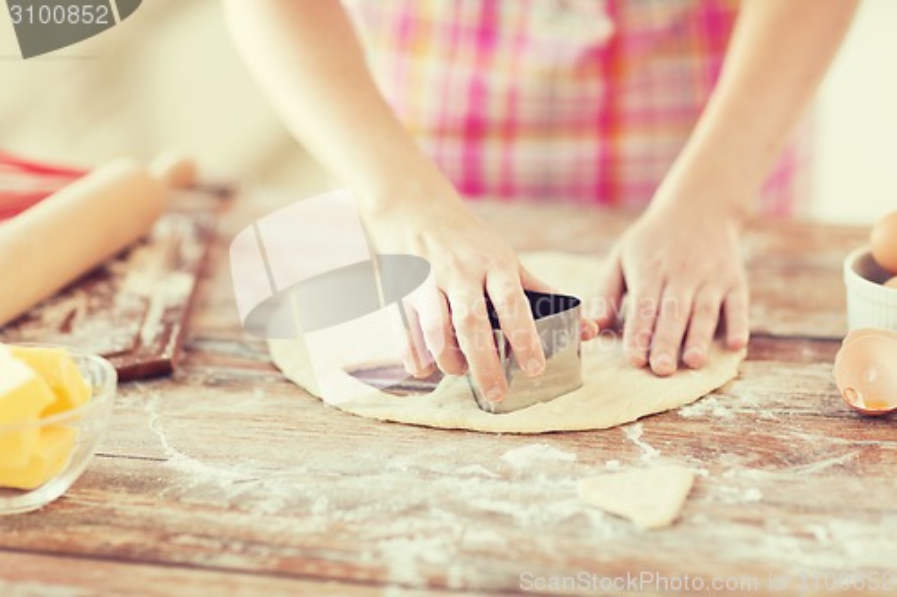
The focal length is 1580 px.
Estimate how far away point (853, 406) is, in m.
1.06
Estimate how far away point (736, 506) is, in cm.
96.2
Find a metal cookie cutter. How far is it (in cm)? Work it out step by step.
Pixel: (555, 348)
Edge pixels: (506, 411), (573, 296)
Apparent span = √((573 - 506)² + (411 - 296)²) = 133 px
True span ≈ 9.0 cm
Distance = focal length × true span / apparent span = 1580 × 9.0 / 133 = 106.9 cm
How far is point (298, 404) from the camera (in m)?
1.10
